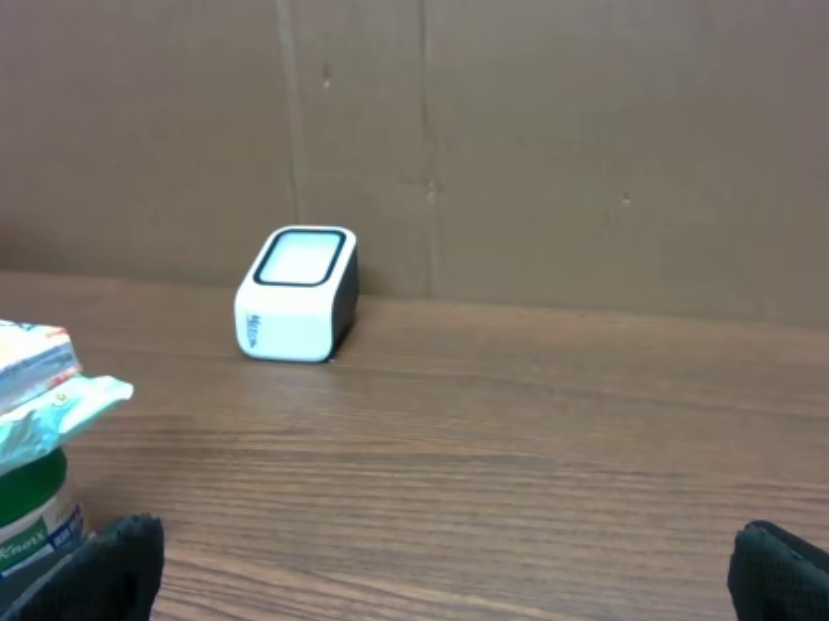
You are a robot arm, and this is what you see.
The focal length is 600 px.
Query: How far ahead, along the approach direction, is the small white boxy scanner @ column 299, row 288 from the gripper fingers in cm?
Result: Approximately 41.4 centimetres
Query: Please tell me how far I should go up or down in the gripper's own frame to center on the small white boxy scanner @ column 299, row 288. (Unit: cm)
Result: 11.3 centimetres down
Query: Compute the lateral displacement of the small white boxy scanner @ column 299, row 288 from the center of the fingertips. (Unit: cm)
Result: 13.2 centimetres to the left
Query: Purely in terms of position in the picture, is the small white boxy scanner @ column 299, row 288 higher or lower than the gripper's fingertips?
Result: Higher
